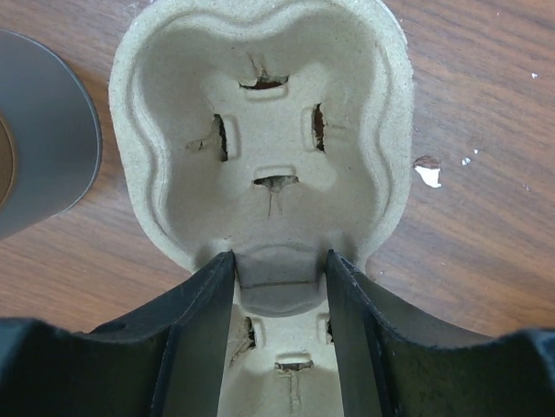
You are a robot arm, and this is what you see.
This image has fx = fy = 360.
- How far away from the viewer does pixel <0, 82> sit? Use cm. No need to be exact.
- Depth: 14 centimetres.
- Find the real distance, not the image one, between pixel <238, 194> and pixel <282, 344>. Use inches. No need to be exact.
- Around 4 inches, point to point.
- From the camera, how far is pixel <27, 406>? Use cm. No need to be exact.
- That's 4 centimetres.
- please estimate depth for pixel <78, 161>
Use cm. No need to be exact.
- Estimated at 19 centimetres.
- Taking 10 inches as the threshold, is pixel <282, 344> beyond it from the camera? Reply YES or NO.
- NO
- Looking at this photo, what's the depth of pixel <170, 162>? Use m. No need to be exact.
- Pixel <170, 162> sits about 0.14 metres away.
